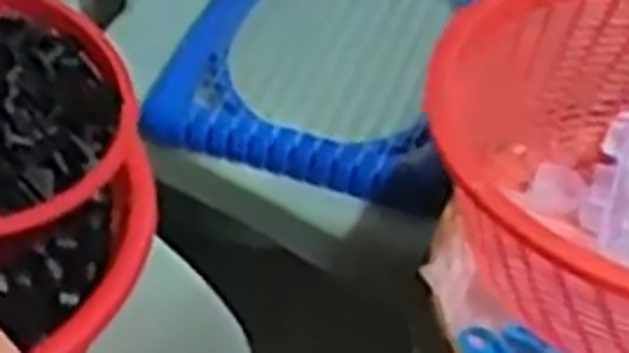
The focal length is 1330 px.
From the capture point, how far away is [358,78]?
1.152 meters

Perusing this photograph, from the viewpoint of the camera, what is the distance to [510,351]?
0.466 meters

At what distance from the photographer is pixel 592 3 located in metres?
0.519

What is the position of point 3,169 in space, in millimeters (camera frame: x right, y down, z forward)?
(-167, -4, 707)

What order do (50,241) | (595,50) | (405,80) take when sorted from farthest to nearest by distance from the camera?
(405,80)
(50,241)
(595,50)

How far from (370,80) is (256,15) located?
11.4 cm

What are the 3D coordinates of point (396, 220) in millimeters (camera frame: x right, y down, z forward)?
(58, 31, 938)

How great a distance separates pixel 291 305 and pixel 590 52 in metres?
0.495

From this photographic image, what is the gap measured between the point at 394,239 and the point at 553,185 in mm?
405

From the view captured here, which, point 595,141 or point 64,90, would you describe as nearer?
point 595,141

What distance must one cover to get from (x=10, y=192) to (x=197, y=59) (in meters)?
0.351

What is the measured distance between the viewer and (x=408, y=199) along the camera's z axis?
935mm

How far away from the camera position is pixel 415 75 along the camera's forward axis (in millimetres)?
1146

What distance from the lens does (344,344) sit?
97.3 centimetres

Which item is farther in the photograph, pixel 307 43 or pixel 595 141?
pixel 307 43

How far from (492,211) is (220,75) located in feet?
2.042

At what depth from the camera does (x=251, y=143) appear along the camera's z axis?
97.8 centimetres

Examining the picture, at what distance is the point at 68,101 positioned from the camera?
750mm

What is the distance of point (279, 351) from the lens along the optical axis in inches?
41.39

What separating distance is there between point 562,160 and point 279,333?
51.8cm

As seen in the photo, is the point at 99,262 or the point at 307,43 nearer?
the point at 99,262

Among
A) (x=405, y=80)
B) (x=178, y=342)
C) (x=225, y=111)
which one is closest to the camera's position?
(x=178, y=342)

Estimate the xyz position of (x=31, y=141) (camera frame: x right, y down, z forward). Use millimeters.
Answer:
(-154, -19, 718)
